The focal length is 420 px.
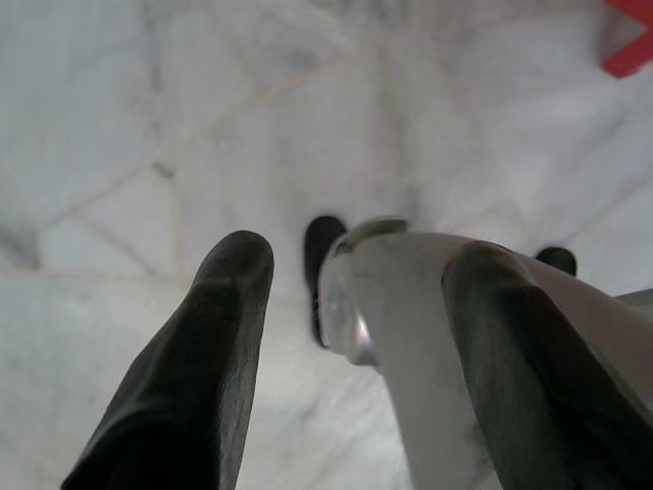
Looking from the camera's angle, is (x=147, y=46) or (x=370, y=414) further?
(x=370, y=414)

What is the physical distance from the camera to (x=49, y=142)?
59.1 centimetres

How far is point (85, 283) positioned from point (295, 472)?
0.432 meters

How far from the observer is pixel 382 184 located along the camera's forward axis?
624 millimetres

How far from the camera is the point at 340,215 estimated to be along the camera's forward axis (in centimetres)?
62.4

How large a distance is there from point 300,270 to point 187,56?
1.147 ft

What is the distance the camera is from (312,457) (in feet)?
2.133

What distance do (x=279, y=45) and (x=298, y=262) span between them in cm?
31.8

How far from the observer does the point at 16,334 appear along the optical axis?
60.5 cm

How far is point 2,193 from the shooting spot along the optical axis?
1.940 ft

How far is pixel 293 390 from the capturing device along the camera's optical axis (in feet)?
2.093

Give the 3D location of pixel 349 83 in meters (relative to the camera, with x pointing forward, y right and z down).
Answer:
(0.607, 0.030, -0.239)

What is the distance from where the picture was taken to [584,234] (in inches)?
25.68

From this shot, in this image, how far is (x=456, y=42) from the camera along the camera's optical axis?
61.2 centimetres

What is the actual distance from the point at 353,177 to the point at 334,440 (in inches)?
16.19

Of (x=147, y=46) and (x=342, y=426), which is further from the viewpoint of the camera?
(x=342, y=426)

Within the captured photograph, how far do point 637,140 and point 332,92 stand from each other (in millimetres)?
485

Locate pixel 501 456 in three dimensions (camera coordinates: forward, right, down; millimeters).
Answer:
(74, 31, 38)

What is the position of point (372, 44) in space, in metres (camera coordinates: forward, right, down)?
(0.604, 0.064, -0.295)

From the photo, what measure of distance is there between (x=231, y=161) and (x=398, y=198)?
0.835 feet
